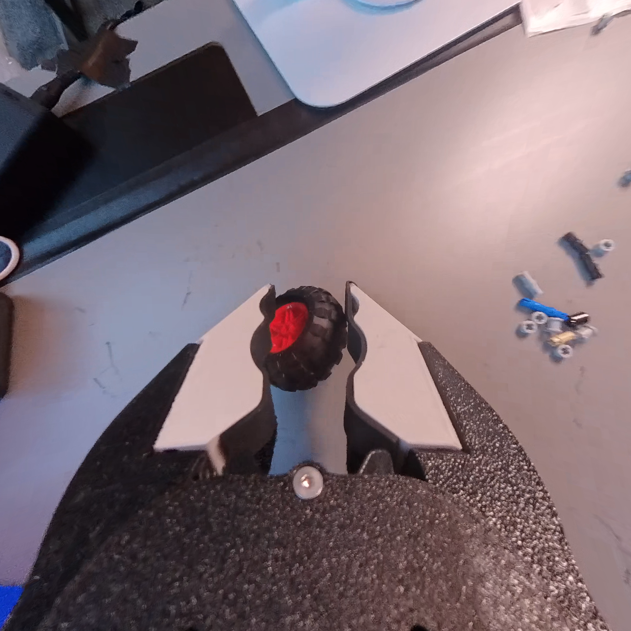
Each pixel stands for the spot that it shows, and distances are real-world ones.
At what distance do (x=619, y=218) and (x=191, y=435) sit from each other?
250mm

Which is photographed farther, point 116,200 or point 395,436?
point 116,200

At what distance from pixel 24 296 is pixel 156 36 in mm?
236

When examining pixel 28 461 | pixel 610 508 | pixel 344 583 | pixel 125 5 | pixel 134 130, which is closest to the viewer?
pixel 344 583

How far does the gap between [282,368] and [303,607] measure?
94 millimetres

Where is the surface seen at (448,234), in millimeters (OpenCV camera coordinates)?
(86, -52, 170)

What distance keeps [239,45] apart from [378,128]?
0.449 feet

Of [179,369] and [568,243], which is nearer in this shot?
[179,369]

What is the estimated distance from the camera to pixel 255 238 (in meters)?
0.18

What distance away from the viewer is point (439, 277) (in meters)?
0.17

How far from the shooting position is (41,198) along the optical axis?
0.688 ft

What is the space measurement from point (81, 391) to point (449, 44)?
0.36m

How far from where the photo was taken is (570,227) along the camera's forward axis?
6.39 inches

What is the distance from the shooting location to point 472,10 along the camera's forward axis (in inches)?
7.42

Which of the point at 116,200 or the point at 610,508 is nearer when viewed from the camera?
the point at 610,508

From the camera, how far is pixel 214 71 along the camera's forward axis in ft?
0.69

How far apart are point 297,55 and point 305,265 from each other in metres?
0.17

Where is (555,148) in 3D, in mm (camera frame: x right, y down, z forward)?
(155, -108, 171)

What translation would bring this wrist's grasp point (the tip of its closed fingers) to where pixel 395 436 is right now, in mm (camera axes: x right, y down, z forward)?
(19, 44, -88)

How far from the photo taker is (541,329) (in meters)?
0.15

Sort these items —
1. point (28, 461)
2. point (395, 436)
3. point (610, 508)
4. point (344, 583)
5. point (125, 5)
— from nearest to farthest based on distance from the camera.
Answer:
1. point (344, 583)
2. point (395, 436)
3. point (610, 508)
4. point (28, 461)
5. point (125, 5)

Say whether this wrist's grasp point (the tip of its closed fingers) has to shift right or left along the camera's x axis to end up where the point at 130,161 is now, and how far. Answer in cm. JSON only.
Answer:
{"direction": "left", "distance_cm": 14.3}

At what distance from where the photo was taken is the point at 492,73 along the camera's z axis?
18.4cm

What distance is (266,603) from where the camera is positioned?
38 millimetres

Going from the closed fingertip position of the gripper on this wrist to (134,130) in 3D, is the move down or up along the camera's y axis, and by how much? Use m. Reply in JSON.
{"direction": "up", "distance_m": 0.132}

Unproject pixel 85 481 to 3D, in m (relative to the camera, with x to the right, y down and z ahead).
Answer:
(-0.048, 0.035, 0.056)

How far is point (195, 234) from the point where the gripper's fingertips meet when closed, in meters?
0.10
